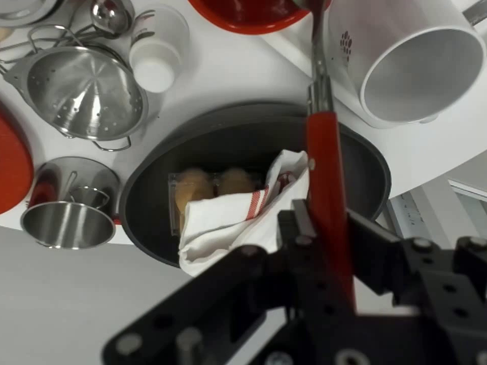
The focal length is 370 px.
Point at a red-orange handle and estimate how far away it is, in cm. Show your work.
Position in the image: (326, 195)
Edge pixels: (310, 211), (345, 208)
Apparent span = sqrt((345 - 310)**2 + (211 - 208)**2) = 35 px
Real span ~ 1.4 cm
Distance from the camera = focal length * real span / apparent span = 370 * 1.4 / 35 = 14.8 cm
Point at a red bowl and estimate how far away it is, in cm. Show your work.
Position in the image: (247, 16)
Edge pixels: (204, 17), (303, 17)
Apparent span = 303 - 204 = 99 px
Real span ~ 5.9 cm
Distance from the camera = focal length * real span / apparent span = 370 * 5.9 / 99 = 22.1 cm
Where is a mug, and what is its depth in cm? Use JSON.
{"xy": [430, 69], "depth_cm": 28.3}
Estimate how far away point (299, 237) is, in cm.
13.0
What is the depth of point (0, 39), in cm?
28.1
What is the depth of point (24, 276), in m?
0.756
